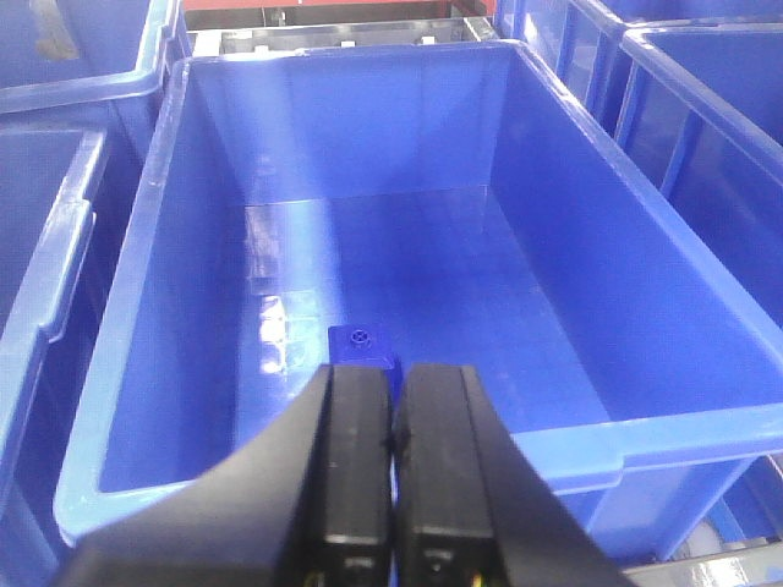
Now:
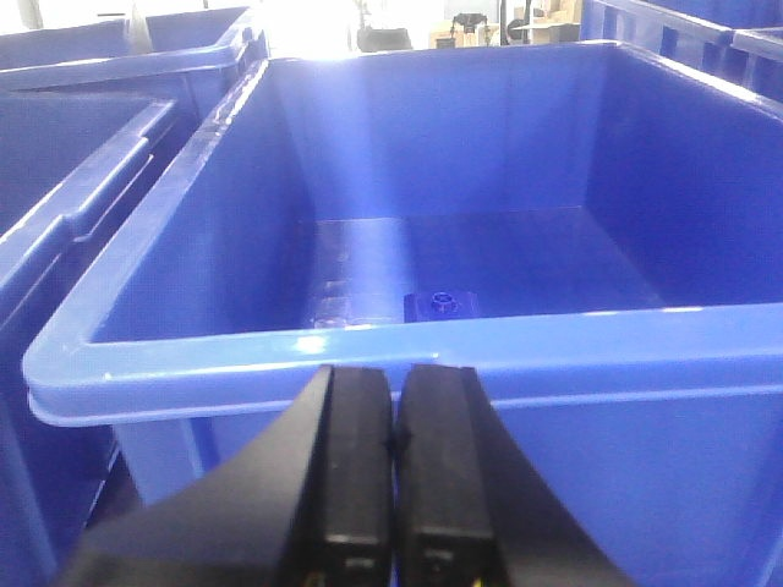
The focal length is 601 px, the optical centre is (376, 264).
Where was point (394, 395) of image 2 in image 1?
hidden
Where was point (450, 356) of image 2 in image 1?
hidden
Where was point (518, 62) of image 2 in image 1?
[429, 62]
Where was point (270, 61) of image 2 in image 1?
[192, 63]
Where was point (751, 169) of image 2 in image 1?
[609, 215]
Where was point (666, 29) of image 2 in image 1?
[570, 7]
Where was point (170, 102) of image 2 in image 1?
[101, 135]
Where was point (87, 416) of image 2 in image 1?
hidden
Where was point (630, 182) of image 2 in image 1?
[525, 182]
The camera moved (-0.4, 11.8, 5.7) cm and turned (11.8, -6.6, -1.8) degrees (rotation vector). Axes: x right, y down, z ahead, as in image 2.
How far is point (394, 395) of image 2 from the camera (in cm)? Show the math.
Match in image 1: hidden, so can't triangulate
Estimated depth ≈ 17.3 cm
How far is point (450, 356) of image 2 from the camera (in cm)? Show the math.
Match in image 1: hidden, so can't triangulate
Estimated depth ≈ 16.9 cm
